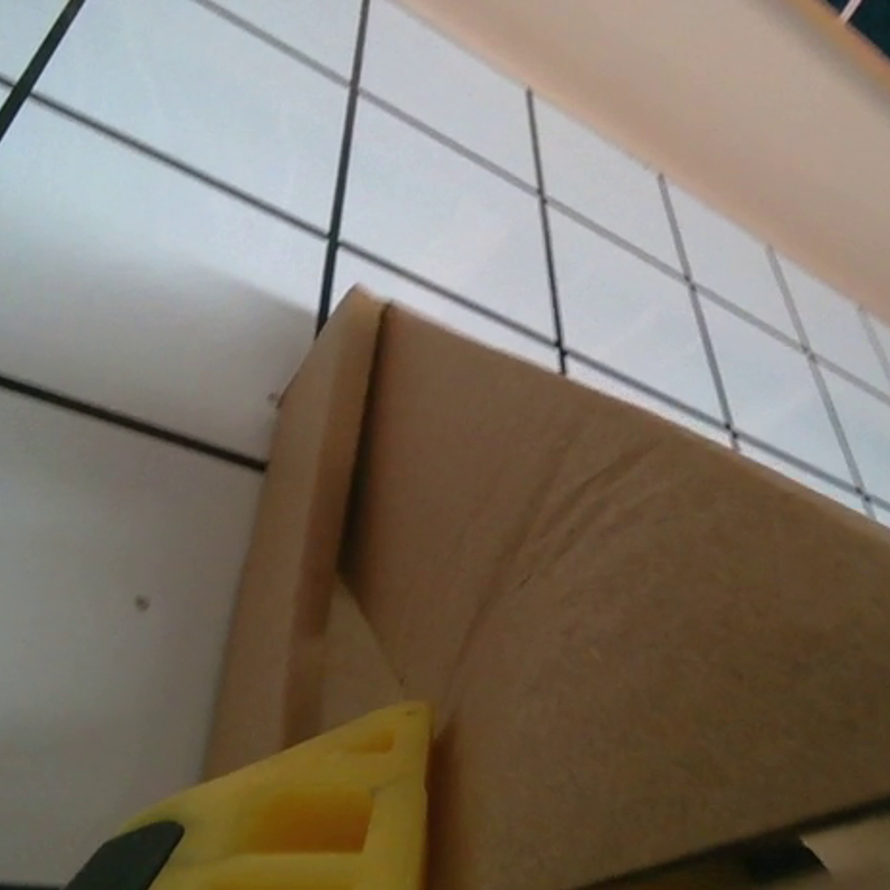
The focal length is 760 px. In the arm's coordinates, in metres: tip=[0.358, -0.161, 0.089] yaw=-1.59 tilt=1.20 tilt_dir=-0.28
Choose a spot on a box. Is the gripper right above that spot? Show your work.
Box: at (679, 659)
Going straight down, the gripper lands at: (220, 856)
Offset right in the picture ≈ -0.010 m, ignoring height (the point only appears right of the landing spot because of the viewpoint)
Offset up in the picture ≈ -0.007 m, ignoring height (the point only appears above the landing spot because of the viewpoint)
Picture right, in the arm's axes = (cos(yaw), sin(yaw)) = (cos(-1.59), sin(-1.59)) = (-0.019, -1.000)
Picture up, in the arm's axes = (-sin(yaw), cos(yaw)) = (1.000, -0.019)
Move = offset right × picture right + offset up × picture up = -0.010 × (-0.019, -1.000) + (-0.007) × (1.000, -0.019) = (-0.007, 0.010) m
Target = tip + move = (0.358, -0.161) + (-0.007, 0.010) = (0.351, -0.151) m
Distance to move = √((-0.007)² + 0.010²) = 0.012 m
Lined up (within 0.02 m)? 0.012 < 0.02, so yes
